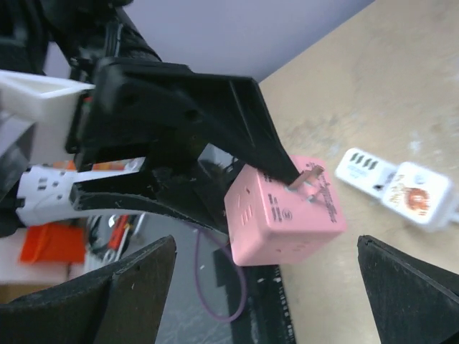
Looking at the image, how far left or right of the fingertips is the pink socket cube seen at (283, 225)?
0.9 centimeters right
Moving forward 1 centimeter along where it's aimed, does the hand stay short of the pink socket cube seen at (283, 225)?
yes
